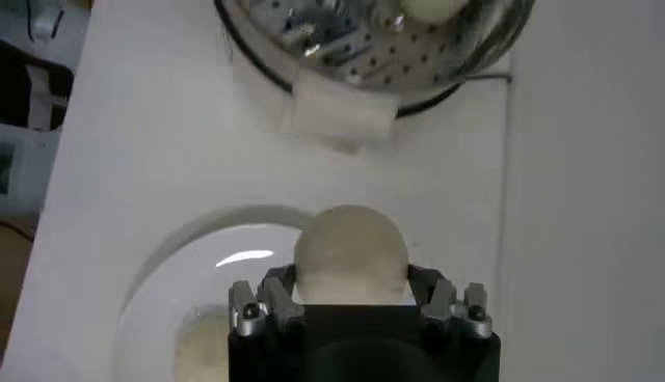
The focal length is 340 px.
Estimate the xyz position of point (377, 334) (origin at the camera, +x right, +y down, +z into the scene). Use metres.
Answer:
(0.018, 0.061, 0.145)

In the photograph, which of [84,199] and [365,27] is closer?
[365,27]

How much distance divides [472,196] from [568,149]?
0.451 feet

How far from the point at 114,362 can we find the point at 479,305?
0.39m

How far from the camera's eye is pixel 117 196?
0.40 meters

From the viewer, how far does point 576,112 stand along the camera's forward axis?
16.62 inches

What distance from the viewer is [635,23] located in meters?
0.37

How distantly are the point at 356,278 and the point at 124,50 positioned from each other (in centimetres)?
41.6

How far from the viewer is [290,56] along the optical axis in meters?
0.24

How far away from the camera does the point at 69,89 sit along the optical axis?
33.06 inches

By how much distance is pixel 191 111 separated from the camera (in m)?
0.43

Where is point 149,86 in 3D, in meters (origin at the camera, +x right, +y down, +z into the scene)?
(-0.234, -0.132, 0.423)

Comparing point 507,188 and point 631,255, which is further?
point 507,188

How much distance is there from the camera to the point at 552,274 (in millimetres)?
425

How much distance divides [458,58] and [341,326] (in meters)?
0.30

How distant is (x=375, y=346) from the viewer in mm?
133

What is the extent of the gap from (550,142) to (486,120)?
102 mm

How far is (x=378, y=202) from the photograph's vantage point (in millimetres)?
478

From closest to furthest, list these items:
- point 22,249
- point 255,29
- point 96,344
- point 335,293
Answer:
point 335,293 < point 255,29 < point 96,344 < point 22,249

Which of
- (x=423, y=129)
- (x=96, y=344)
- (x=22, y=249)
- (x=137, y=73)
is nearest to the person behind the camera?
(x=96, y=344)

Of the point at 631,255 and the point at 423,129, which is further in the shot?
the point at 423,129

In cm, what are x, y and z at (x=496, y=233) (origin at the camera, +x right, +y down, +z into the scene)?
(24.3, 6.2, 51.6)

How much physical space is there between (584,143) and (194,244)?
47.6 cm
